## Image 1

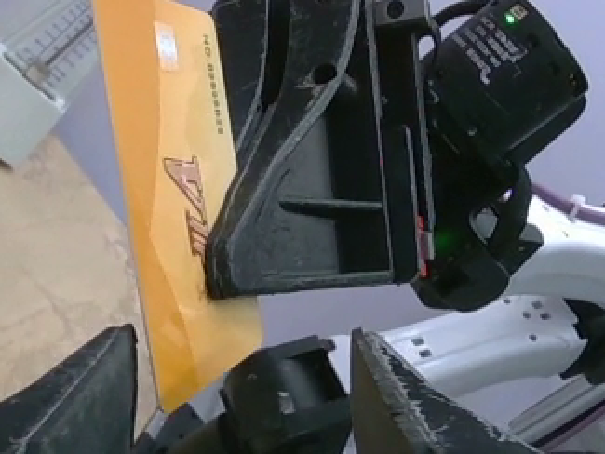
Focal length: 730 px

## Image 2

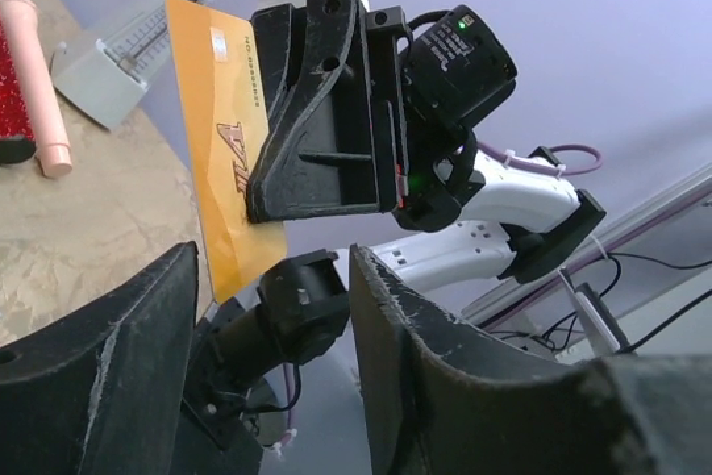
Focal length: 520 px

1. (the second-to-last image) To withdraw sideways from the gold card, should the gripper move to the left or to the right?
right
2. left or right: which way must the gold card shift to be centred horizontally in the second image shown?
right
